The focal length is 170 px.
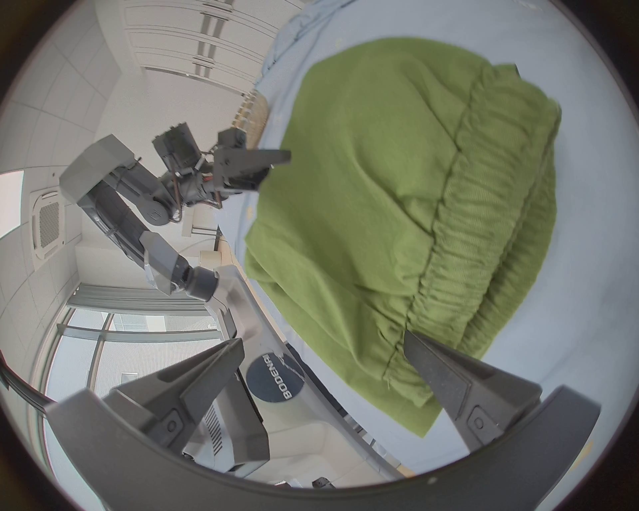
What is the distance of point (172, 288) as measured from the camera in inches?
12.85

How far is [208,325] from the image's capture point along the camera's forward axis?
2.522 meters

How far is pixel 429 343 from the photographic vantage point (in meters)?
0.070

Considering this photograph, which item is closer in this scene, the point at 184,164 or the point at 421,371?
the point at 421,371

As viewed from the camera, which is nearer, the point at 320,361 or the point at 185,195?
the point at 320,361

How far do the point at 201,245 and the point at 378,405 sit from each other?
388.0 cm

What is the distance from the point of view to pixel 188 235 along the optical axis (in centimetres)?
275.8

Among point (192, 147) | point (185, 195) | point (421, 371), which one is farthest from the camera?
point (185, 195)

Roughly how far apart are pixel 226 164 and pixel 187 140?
0.111m

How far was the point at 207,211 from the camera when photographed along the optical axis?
9.586 feet

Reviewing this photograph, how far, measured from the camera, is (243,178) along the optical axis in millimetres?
185

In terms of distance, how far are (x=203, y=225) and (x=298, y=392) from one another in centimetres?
369.5

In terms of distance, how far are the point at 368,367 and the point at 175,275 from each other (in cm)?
42.8

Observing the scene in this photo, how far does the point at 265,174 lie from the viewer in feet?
0.629

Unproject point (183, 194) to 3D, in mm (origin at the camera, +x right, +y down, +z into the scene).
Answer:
(-215, -99, 223)

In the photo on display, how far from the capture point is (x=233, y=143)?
19.4 centimetres

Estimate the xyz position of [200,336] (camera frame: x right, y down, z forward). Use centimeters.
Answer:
(-194.1, 132.2, 235.9)

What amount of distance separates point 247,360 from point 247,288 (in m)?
0.206

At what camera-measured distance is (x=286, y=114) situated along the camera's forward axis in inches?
12.29

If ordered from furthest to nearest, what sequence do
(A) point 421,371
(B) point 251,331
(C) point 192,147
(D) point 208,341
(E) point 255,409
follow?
(D) point 208,341, (B) point 251,331, (C) point 192,147, (E) point 255,409, (A) point 421,371

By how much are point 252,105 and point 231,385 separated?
1.891 feet

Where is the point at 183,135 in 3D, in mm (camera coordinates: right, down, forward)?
(-188, -169, 171)

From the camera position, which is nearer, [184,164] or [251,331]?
[184,164]
